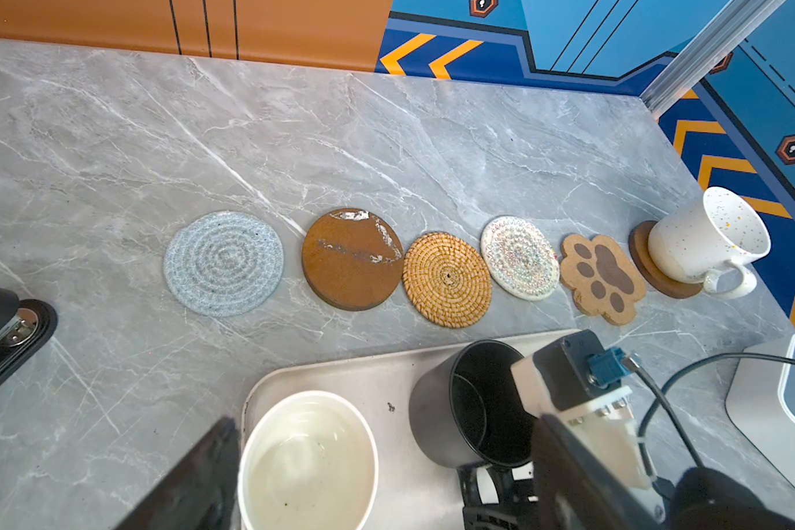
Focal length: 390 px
Q: how much further forward from the jaw tips to the round brown disc coaster @ (350, 247)
(Unit: centimeters) Just the number.
A: 29.8
Q: Depth estimate for the grey-blue woven round, please. (Unit: centimeters) Just the number.
A: 38.0
Q: Sideways move to line up with the grey-blue woven round, please. (Unit: centimeters)
A: left: 15.7
